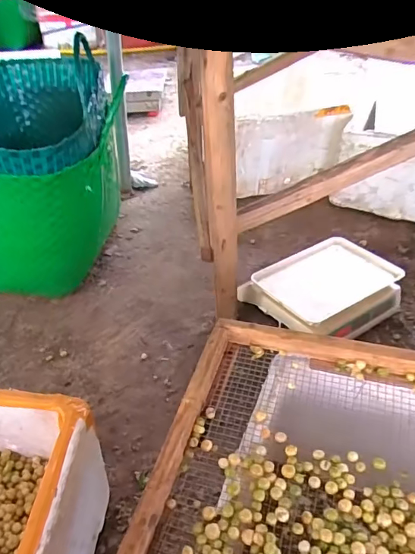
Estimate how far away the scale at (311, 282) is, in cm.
113.8
